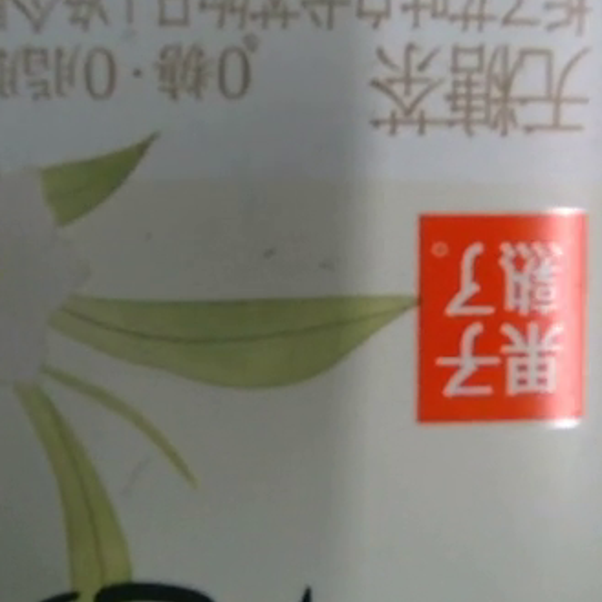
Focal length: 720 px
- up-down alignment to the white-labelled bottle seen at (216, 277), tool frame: Up 1.9 inches
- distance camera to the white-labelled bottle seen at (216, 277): 2.0 inches
